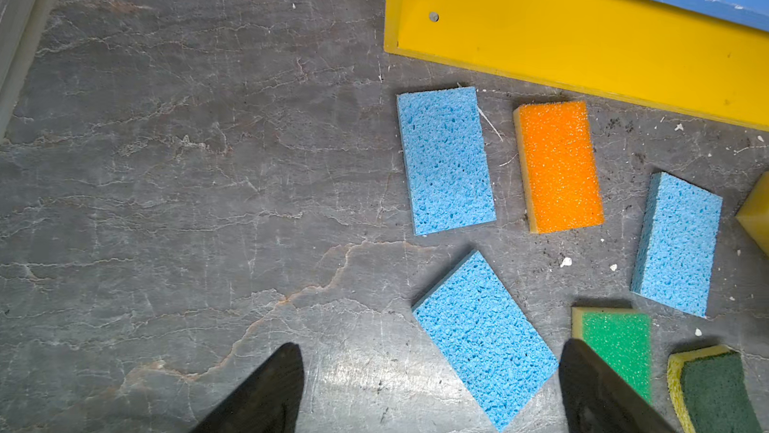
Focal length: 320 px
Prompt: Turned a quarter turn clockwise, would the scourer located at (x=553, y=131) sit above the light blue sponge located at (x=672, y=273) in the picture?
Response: yes

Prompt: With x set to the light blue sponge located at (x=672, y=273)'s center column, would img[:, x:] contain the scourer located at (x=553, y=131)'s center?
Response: no

